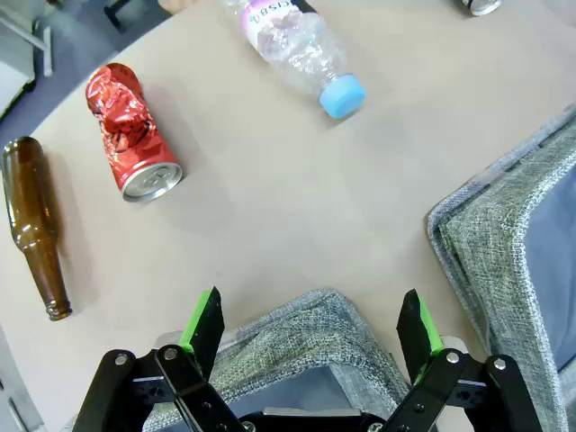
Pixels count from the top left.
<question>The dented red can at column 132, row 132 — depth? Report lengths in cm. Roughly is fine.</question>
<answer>About 23 centimetres.</answer>
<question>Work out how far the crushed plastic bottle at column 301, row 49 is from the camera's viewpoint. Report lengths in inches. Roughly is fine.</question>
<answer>About 8 inches.</answer>
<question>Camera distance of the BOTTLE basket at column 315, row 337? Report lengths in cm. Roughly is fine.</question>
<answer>About 16 centimetres.</answer>
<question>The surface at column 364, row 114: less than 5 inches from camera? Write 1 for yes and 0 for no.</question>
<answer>0</answer>
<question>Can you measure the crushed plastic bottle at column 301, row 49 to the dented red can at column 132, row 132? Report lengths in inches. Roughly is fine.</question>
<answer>About 6 inches.</answer>
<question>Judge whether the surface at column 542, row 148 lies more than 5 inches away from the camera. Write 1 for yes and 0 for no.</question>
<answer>1</answer>
